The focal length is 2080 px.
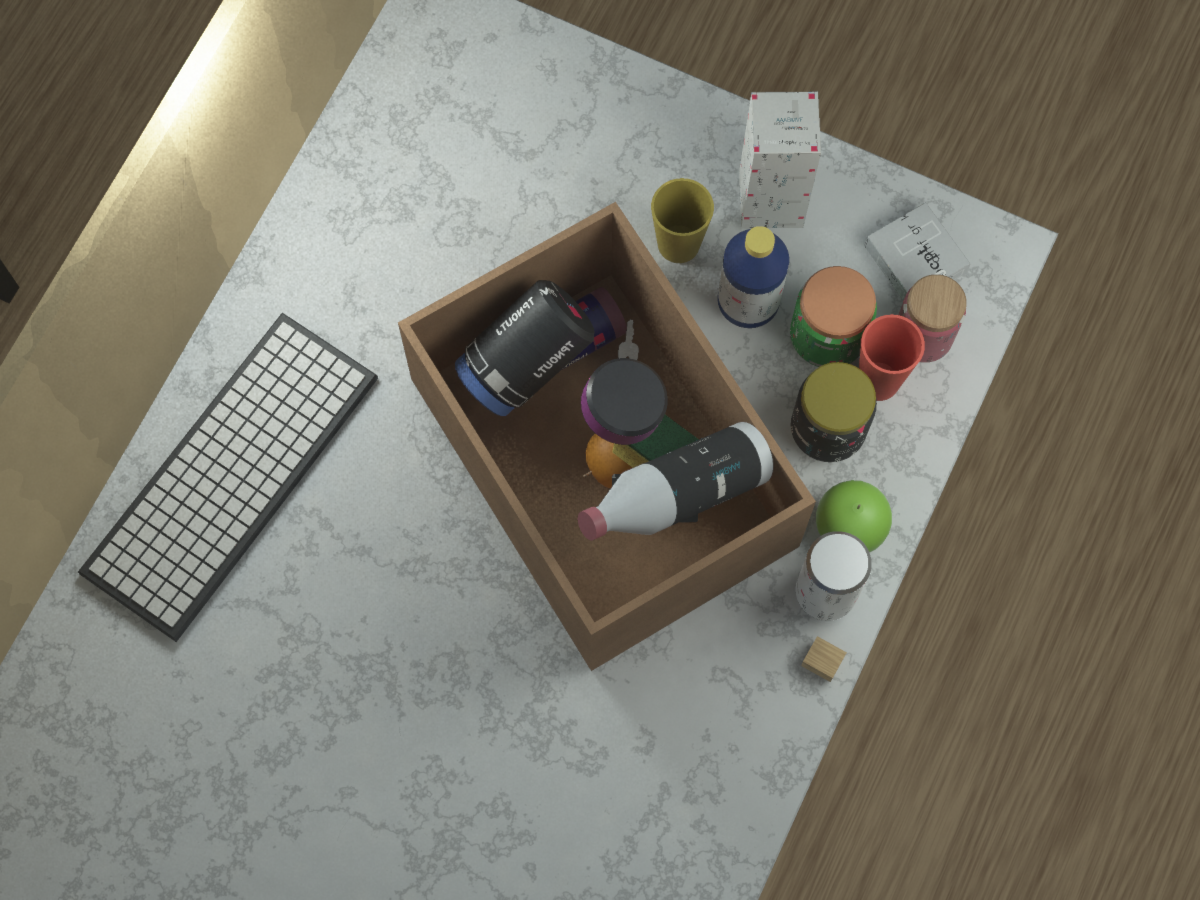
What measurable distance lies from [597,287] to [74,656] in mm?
689

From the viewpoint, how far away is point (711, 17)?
3.427m

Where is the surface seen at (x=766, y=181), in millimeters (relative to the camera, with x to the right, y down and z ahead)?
(178, -286, 2221)

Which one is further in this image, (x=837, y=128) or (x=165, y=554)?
(x=837, y=128)

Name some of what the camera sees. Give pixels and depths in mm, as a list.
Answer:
- box (915, 250): 2300 mm

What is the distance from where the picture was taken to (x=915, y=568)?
10.300 ft

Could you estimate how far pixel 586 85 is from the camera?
7.848 feet

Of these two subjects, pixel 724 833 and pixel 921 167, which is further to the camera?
pixel 921 167

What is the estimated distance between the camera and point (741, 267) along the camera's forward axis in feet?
7.162

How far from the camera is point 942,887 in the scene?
2993mm

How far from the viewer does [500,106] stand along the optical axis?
2.383 metres

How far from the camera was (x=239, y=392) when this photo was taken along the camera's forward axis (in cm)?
225.9

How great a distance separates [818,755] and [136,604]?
730 millimetres

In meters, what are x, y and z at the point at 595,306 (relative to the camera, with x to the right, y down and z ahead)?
(-0.005, -0.155, 2.243)

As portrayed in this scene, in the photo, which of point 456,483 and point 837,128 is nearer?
point 456,483

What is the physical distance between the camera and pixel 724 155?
93.13 inches

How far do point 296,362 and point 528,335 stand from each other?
29.0 centimetres

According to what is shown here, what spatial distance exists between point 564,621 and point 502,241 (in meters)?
0.450
